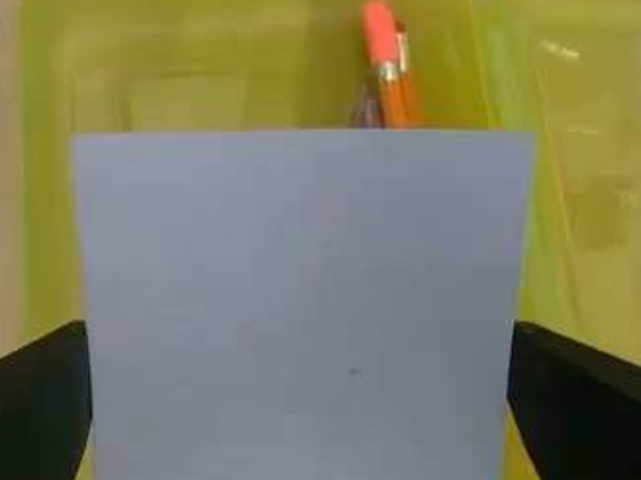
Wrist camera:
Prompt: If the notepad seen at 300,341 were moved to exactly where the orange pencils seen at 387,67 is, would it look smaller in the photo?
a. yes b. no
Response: a

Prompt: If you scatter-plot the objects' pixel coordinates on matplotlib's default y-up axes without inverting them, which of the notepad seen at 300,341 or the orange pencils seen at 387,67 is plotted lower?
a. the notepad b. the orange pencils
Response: b

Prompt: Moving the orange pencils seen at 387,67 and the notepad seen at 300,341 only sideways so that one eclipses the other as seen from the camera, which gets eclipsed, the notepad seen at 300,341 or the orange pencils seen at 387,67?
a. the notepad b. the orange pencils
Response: b

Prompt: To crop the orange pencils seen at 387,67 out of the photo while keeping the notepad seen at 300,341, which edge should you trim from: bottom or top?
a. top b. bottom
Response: a

